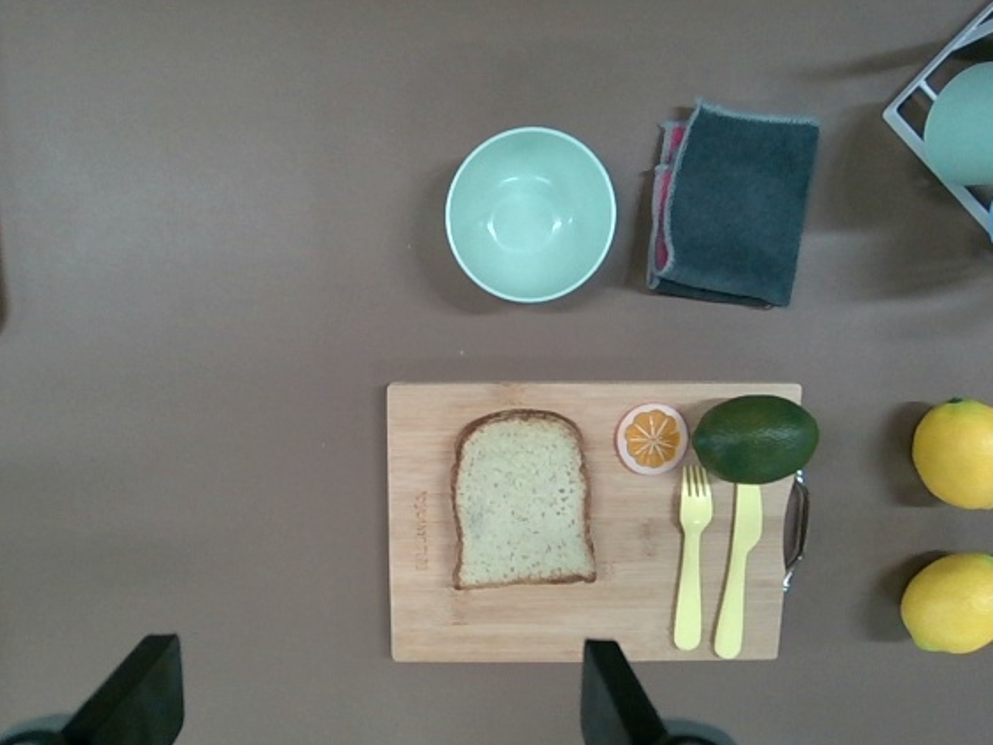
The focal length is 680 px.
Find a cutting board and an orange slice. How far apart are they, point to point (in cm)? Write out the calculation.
Cutting board: pixel (525, 620), depth ≈ 57.5 cm
Orange slice: pixel (650, 439), depth ≈ 54.4 cm
Offset across the image ≈ 18.2 cm
Depth offset = 57.5 - 54.4 = 3.1 cm
Distance = √(offset across the image² + depth offset²) = √(18.2² + 3.1²) = 18.5 cm
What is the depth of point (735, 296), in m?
0.53
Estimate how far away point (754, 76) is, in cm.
51.5
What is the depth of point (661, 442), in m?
0.54
